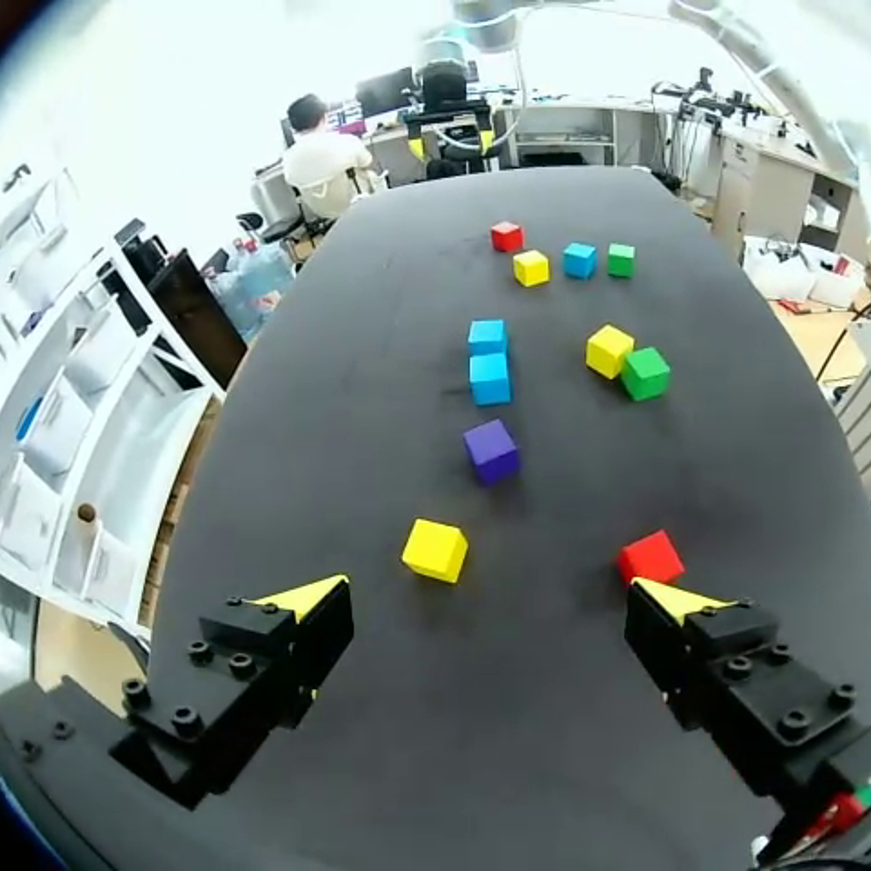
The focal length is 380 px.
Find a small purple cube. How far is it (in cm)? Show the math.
Location: (492, 449)
Opposite edges: (481, 427), (503, 476)
Size in pixels = √((503 − 481)² + (476 − 427)²) = 54 px
Physical size ≈ 3.9 cm
Depth = focal length × physical size ÷ size in pixels = 380 × 3.9 ÷ 54 = 27.4 cm
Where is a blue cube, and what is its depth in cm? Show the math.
Location: (489, 367)
Opposite edges: (486, 354), (492, 403)
Size in pixels = √((492 − 486)² + (403 − 354)²) = 49 px
Physical size ≈ 4.1 cm
Depth = focal length × physical size ÷ size in pixels = 380 × 4.1 ÷ 49 = 31.8 cm
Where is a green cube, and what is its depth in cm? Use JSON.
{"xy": [645, 376], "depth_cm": 28.4}
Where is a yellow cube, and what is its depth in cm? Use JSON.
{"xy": [608, 345], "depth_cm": 30.6}
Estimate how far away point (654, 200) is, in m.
0.546
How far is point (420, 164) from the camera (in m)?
2.270
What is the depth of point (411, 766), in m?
0.173
